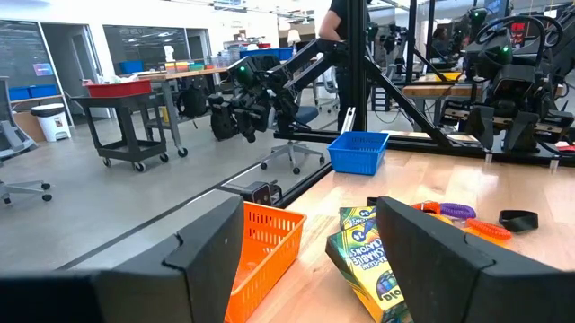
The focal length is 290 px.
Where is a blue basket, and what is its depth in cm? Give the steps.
Position in the image: (348, 152)
Opposite edges: (328, 150), (382, 154)
Apparent size = sqrt((382 - 328)^2 + (154 - 150)^2) = 54 px
Real size: about 11.0 cm
Distance from the camera = focal length * real size / apparent size = 290 * 11.0 / 54 = 59.1 cm
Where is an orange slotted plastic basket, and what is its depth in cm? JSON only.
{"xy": [272, 224], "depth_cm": 39.7}
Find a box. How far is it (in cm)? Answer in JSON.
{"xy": [354, 248], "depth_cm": 32.2}
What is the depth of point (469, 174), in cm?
57.8
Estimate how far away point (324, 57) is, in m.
0.821
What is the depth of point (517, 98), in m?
0.490
